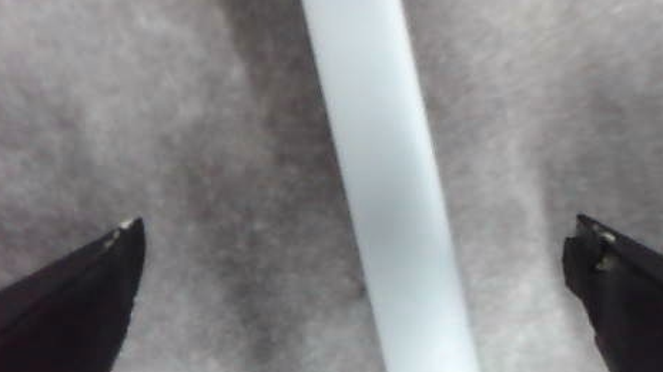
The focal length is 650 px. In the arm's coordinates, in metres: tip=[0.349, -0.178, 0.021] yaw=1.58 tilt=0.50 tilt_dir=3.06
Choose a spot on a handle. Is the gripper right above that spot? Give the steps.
Handle: at (369, 137)
Spot straight below the gripper: (358, 240)
Offset right in the picture ≈ 0.002 m
Offset up in the picture ≈ 0.021 m
Picture right, in the arm's axes = (cos(yaw), sin(yaw)) = (cos(1.58), sin(1.58)) = (-0.009, 1.000)
Picture up, in the arm's axes = (-sin(yaw), cos(yaw)) = (-1.000, -0.009)
Move = offset right × picture right + offset up × picture up = 0.002 × (-0.009, 1.000) + 0.021 × (-1.000, -0.009) = (-0.021, 0.002) m
New position = tip + move = (0.349, -0.178) + (-0.021, 0.002) = (0.328, -0.176) m
Length of the move = √((-0.021)² + 0.002²) = 0.021 m
Lined up (within 0.02 m)? 0.021 ≥ 0.02, so no
